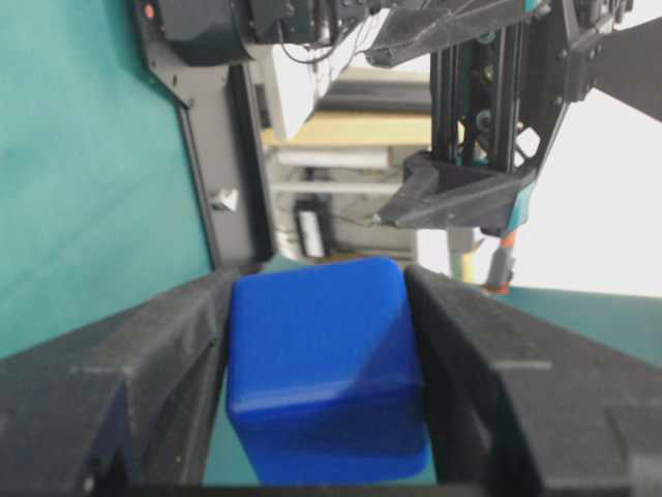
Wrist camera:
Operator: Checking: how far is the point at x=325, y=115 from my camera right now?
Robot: 1.668 m
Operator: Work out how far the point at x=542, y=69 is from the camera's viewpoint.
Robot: 0.310 m
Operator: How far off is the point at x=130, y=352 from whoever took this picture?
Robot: 0.098 m
